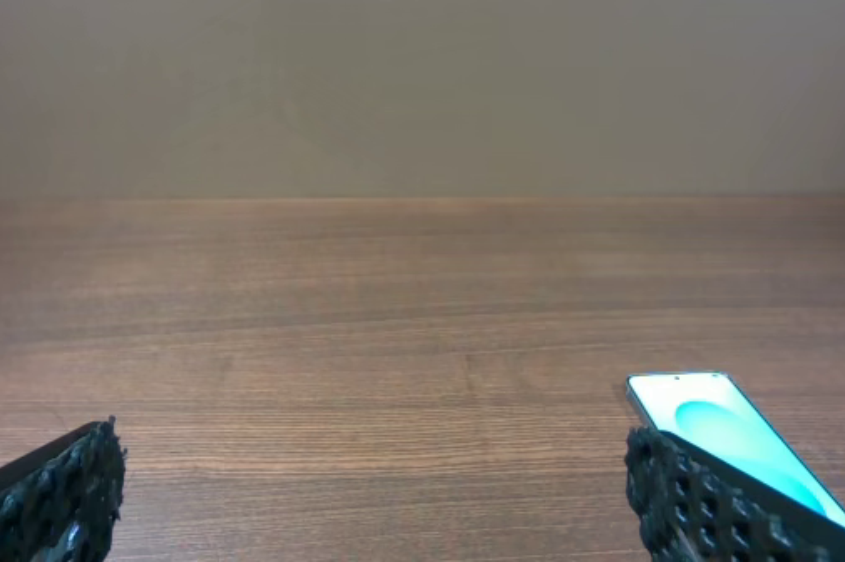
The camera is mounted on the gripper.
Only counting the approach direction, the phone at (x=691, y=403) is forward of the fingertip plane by 19 centimeters.
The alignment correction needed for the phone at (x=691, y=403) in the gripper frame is 19 centimeters to the right and 16 centimeters down.
